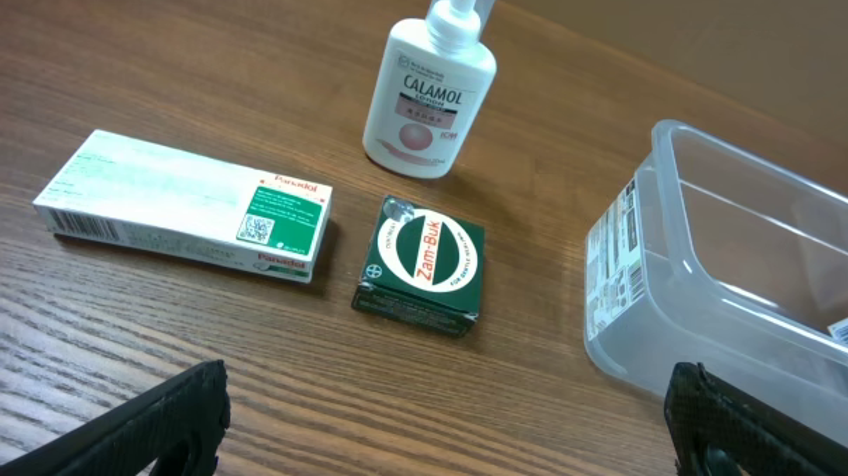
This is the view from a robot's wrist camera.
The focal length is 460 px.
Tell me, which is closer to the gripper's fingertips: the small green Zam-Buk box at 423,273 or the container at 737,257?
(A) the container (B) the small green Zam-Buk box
B
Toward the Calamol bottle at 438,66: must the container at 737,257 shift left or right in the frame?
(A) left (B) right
A
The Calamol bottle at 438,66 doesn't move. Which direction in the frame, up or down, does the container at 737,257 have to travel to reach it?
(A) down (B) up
B
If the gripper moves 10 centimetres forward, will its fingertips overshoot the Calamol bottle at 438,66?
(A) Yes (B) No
B
